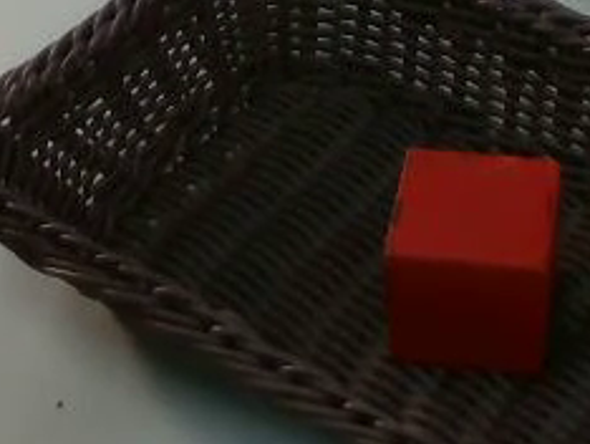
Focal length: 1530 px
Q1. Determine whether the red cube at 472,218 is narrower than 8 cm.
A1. Yes

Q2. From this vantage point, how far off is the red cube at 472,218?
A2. 47.0 cm

